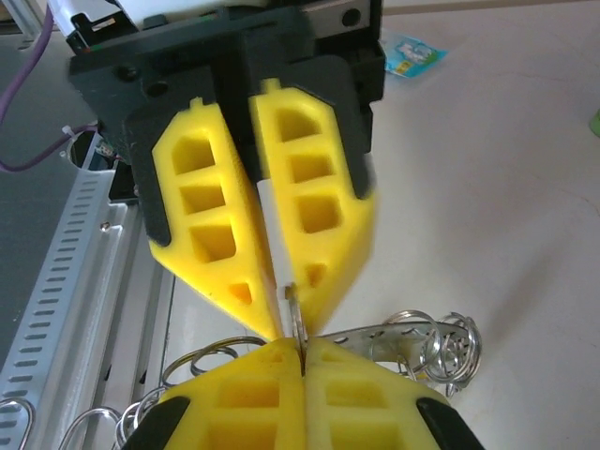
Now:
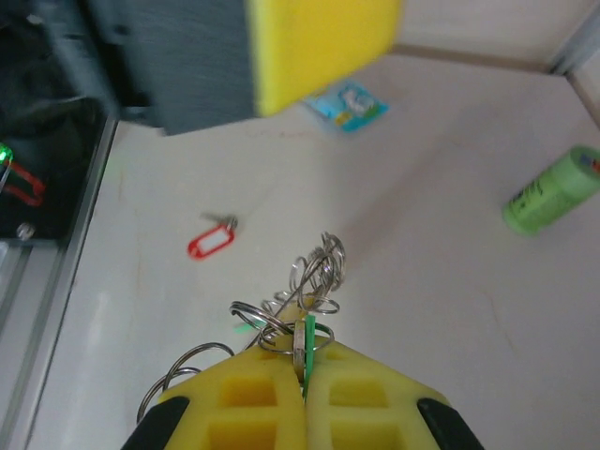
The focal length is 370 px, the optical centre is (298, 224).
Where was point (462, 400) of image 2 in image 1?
[579, 299]
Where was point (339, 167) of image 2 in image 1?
[408, 109]
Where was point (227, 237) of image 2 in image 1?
hidden
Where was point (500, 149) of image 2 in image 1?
[576, 71]
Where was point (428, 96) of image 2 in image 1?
[488, 38]
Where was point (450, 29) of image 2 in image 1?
out of view
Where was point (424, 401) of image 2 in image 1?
on the gripper
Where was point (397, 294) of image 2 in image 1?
[487, 209]
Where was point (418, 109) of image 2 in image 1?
[479, 50]
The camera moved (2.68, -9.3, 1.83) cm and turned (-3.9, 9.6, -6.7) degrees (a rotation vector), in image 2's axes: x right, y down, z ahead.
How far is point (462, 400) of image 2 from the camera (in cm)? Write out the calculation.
In image 1: (579, 299)
Lens distortion: small
With the camera's turn undone = (579, 299) rotated by (3.9, -9.6, 6.7) degrees = (481, 292)
Shift in y = 292 − 400 = -108 px
Pixels from centre = 292 − 224 = 68 px
Depth = (focal length × move down − pixels from centre × move ahead) ÷ shift = (370 × (-9.3) − 68 × 1.83) ÷ (-108) = (-3441 − 124.44) ÷ (-108) = -3565.44 ÷ (-108) = 33.0 cm
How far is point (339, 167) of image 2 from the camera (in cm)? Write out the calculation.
In image 1: (408, 109)
Lens distortion: small
With the camera's turn undone = (408, 109) rotated by (3.9, -9.6, 6.7) degrees = (359, 96)
Shift in y = 96 − 167 = -71 px
Pixels from centre = 96 − 224 = -128 px
Depth = (focal length × move down − pixels from centre × move ahead) ÷ shift = (370 × (-9.3) − (-128) × 1.83) ÷ (-71) = (-3441 − (-234.24)) ÷ (-71) = -3206.76 ÷ (-71) = 45.2 cm
